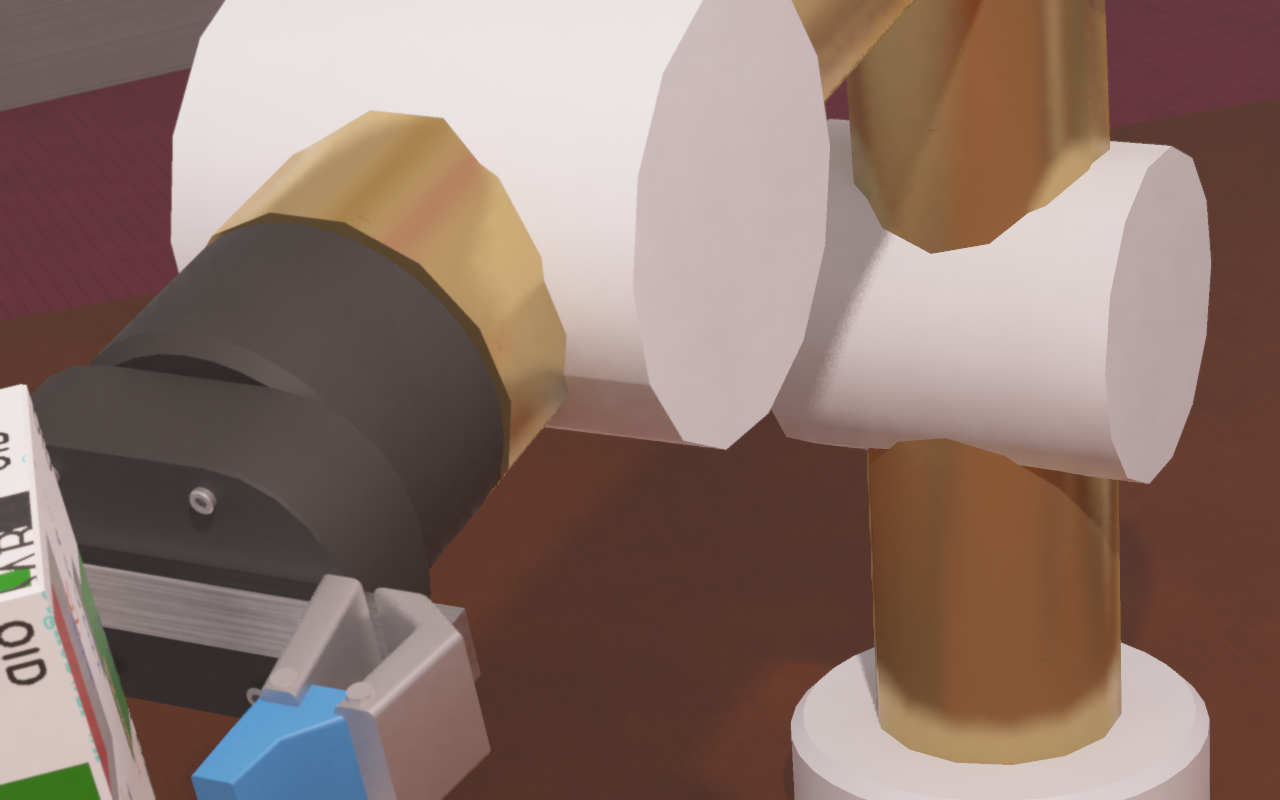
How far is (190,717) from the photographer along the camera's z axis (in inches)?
47.04

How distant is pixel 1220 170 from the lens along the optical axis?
1673mm

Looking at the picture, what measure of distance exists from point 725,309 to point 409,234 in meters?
0.079

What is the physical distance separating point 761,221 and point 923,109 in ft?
0.830

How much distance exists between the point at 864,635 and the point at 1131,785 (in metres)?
0.198

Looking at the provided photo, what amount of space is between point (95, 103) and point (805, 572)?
123.97 inches

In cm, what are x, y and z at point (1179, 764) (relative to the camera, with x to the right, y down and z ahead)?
(16.0, 10.8, 105.2)

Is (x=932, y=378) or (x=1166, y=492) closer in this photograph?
(x=932, y=378)

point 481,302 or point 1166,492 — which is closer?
point 481,302

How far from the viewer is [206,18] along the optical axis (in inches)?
174.34

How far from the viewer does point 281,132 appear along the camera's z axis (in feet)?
2.340

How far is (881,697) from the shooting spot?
1074 millimetres

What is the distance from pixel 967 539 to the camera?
102.8cm

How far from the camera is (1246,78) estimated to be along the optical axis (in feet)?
13.500

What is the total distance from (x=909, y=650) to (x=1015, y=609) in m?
0.037

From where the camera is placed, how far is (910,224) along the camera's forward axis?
0.997 m

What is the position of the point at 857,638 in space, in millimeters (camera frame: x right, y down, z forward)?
(75, 82, 1221)

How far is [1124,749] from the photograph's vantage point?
1057 mm

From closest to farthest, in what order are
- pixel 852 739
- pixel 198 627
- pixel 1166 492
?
pixel 198 627 → pixel 852 739 → pixel 1166 492

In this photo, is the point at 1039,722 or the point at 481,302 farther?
the point at 1039,722

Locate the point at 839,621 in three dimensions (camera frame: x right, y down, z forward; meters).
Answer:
(0.069, 0.077, 1.234)

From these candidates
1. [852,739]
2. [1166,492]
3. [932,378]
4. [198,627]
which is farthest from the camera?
[1166,492]

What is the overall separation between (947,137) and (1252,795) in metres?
0.251
